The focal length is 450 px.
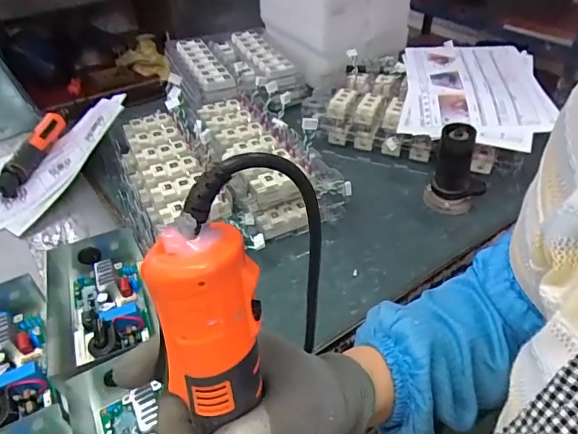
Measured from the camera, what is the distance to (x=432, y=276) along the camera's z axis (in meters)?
0.633

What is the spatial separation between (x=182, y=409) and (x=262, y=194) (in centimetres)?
44.5

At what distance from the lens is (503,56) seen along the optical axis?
94.2 centimetres

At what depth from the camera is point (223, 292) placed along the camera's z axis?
0.629 ft

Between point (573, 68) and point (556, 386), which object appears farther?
point (573, 68)

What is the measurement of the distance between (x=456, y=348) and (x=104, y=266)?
1.437 feet

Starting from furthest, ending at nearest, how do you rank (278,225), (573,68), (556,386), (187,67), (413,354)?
1. (573,68)
2. (187,67)
3. (278,225)
4. (413,354)
5. (556,386)

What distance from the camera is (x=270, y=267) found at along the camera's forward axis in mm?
647

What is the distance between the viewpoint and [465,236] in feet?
2.253

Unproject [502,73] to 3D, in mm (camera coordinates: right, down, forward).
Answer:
(414, -278, 874)

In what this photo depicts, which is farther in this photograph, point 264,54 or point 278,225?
point 264,54

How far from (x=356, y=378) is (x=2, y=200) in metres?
0.783

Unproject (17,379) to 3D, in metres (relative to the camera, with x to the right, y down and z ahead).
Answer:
(-0.284, 0.170, 0.471)

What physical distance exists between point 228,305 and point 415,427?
0.194 meters

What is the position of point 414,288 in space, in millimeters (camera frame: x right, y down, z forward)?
(170, 97, 609)

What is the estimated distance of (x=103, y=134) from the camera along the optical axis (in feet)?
2.777

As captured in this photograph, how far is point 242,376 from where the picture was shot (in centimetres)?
22.4

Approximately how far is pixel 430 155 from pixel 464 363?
1.900 ft

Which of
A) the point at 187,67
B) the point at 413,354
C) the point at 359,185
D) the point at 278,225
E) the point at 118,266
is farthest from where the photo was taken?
the point at 187,67

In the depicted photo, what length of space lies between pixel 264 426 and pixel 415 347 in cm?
12.4

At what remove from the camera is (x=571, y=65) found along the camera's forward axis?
2230mm

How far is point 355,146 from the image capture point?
0.913 m

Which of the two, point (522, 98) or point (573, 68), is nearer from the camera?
point (522, 98)
